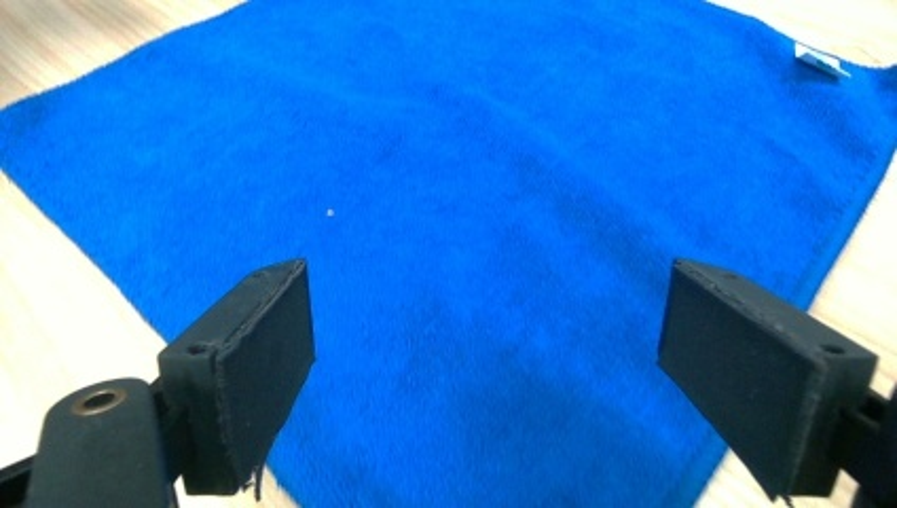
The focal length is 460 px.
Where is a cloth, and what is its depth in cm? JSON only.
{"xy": [477, 136], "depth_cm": 19.4}
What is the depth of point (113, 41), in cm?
24.4
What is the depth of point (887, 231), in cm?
16.7
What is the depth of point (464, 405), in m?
0.14
